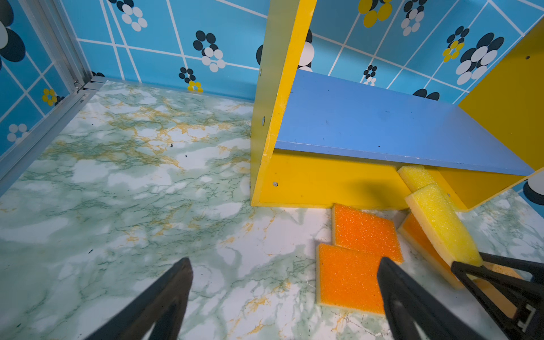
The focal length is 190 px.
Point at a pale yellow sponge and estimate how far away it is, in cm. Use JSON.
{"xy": [448, 235], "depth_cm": 26.3}
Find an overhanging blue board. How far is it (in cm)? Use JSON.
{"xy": [342, 117], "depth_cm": 29.8}
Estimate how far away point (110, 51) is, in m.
0.435
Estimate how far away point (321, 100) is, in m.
0.316
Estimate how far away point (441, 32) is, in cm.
51.7
